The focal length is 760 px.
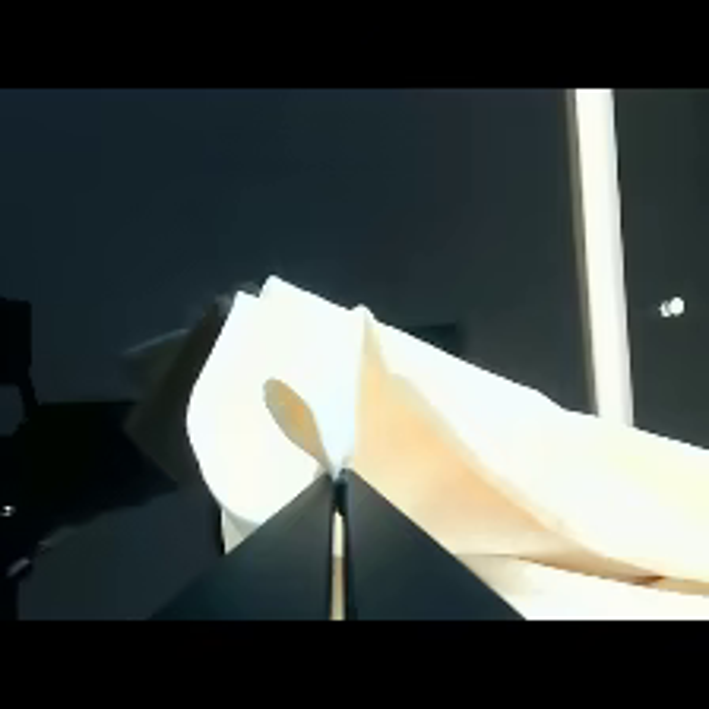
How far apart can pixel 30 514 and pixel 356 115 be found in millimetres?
182

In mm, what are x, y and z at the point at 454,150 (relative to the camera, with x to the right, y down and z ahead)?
(49, -86, 301)

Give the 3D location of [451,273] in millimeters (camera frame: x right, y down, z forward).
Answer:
(48, -37, 302)

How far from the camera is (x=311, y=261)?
0.917 feet

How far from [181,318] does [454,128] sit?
0.132 meters

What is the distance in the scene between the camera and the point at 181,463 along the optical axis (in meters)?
0.262

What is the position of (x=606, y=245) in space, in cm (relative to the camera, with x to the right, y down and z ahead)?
(12.0, -5.3, 33.0)

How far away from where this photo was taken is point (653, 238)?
1.116ft

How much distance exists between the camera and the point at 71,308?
0.248 m

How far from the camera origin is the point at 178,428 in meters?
0.261

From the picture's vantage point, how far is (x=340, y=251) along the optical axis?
28.4 cm

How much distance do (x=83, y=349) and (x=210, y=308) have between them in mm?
45

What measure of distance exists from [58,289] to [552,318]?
197mm

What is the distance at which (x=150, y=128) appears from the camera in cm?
25.7

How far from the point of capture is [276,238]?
27.4cm

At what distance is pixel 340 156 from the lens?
0.927ft

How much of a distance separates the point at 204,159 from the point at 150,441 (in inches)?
3.90

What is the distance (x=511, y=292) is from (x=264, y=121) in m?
0.121
